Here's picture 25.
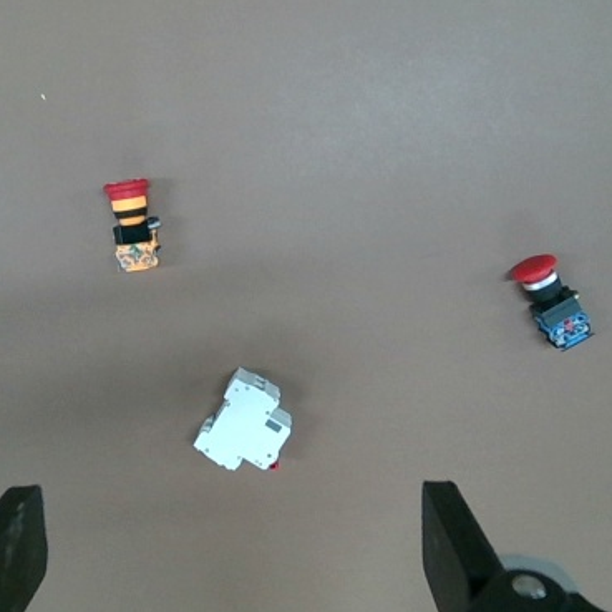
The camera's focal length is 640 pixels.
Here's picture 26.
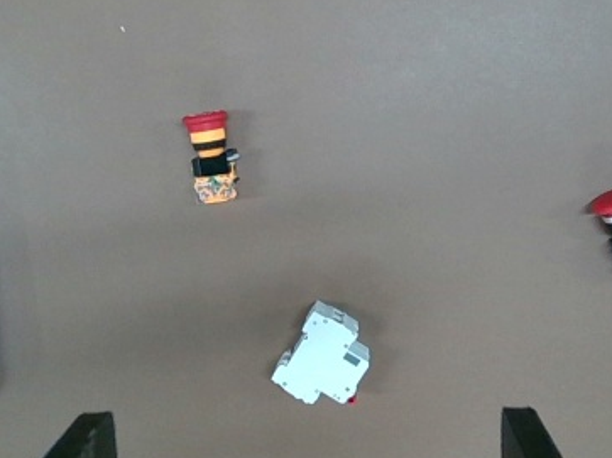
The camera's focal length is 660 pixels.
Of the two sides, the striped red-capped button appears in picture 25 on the right.
